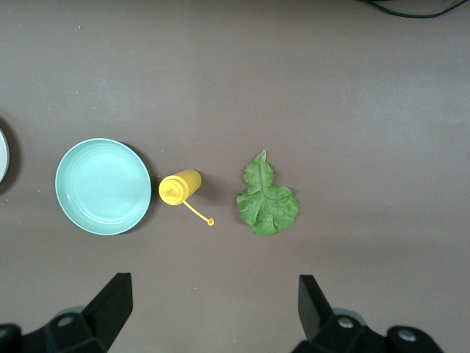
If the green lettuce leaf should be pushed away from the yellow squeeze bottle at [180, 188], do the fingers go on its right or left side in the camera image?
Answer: left
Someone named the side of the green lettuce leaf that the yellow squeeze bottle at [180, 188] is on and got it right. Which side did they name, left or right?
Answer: left
